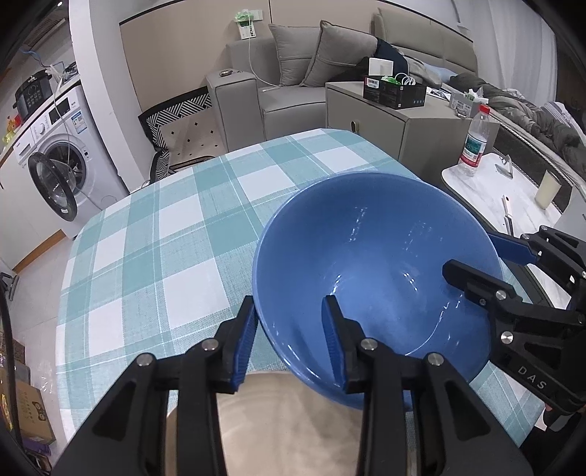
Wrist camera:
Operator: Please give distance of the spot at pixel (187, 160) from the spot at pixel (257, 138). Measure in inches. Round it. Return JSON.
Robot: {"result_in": 28}
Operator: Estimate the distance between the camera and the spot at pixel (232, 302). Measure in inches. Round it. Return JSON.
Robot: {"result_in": 9}
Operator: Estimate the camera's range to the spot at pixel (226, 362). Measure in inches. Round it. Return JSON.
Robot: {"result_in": 3}
